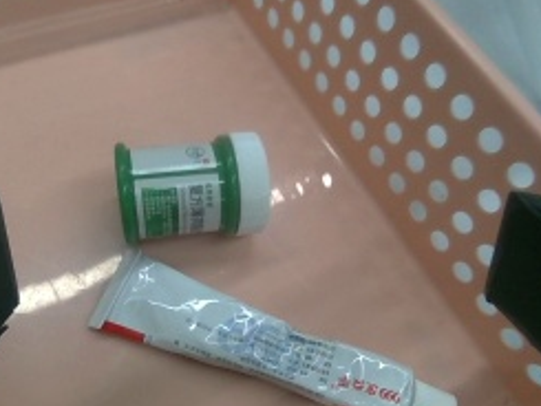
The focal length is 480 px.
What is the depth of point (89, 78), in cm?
23.3
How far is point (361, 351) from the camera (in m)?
0.17
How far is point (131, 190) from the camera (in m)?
0.17
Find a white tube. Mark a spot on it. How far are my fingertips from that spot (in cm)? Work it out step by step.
Where the fingertips would meet: at (249, 218), depth ≈ 10.8 cm
White tube: at (160, 310), depth ≈ 17.8 cm
Forward = object depth - fingertip depth = 17.8 - 10.8 = 7.0 cm
Right of the fingertips ≈ -3.0 cm
Down from the fingertips ≈ 3.1 cm
Straight-line distance = sqrt(forward^2 + right^2 + down^2) = sqrt(7.0^2 + (-3.0)^2 + 3.1^2) = 8.2 cm
